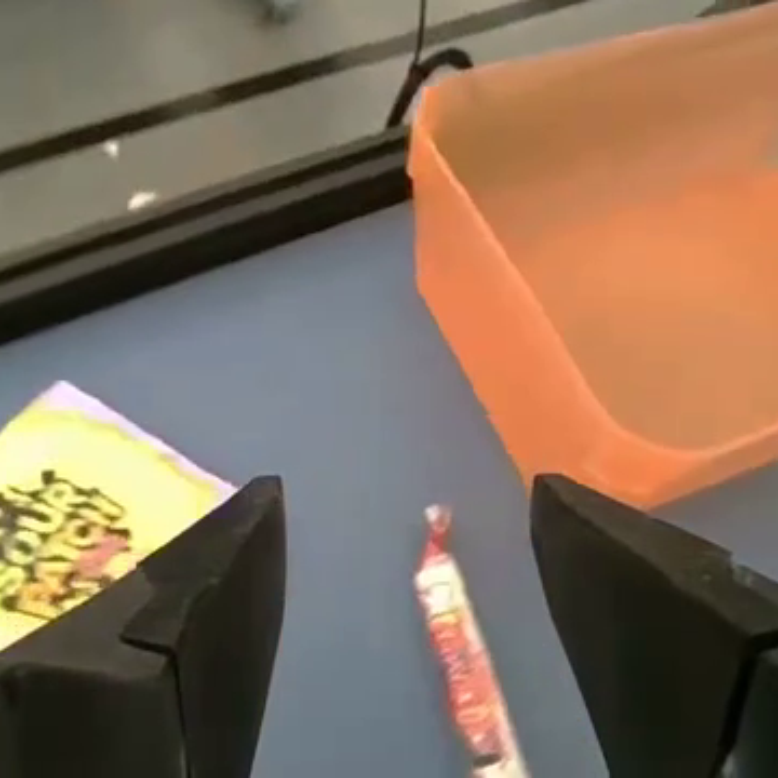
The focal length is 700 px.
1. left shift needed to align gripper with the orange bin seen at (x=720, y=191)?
no
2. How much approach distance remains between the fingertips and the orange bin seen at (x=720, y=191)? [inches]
7in
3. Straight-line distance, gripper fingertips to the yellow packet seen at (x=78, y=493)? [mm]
113mm
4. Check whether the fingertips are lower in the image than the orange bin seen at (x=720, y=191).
yes
